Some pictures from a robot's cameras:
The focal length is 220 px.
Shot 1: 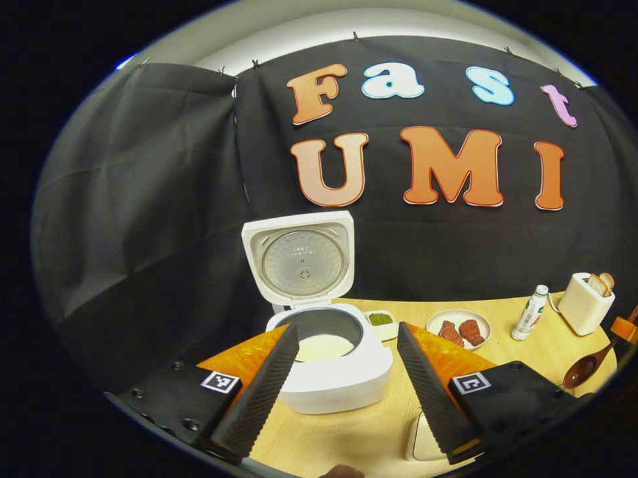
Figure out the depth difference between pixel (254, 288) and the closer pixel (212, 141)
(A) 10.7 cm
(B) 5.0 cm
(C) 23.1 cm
C
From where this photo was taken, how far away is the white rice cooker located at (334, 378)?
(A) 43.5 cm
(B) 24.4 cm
B
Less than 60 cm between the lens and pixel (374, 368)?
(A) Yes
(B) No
A
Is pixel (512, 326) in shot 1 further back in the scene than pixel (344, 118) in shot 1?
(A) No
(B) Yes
A
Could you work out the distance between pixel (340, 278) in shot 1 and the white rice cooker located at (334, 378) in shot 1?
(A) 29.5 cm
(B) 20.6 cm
A
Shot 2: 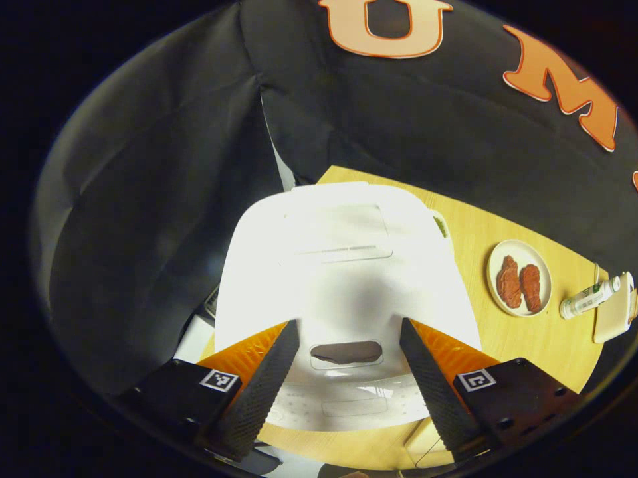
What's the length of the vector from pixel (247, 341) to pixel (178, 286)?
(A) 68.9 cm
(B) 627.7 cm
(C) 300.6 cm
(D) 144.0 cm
A
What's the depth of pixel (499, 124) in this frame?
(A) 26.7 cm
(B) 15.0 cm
A
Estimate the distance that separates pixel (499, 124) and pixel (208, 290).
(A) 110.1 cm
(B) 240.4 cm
A
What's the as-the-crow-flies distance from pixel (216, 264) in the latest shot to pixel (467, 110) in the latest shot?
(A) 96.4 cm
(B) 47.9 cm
A
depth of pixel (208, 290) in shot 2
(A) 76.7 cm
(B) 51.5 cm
A
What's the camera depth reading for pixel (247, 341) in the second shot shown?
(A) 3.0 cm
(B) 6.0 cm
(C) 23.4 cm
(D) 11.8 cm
D
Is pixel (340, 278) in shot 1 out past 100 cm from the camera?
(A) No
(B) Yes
A
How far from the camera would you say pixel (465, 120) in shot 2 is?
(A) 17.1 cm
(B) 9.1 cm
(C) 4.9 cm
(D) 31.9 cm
D
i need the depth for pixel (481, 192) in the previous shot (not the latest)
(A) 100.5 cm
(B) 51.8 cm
B
